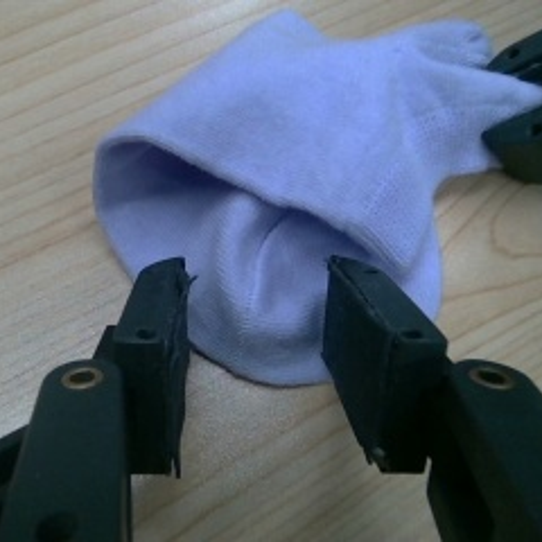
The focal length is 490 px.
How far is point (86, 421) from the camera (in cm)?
6.0
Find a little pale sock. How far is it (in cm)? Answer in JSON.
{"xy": [276, 170], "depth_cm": 9.0}
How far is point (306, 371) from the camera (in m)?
0.108
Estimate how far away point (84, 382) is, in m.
0.068
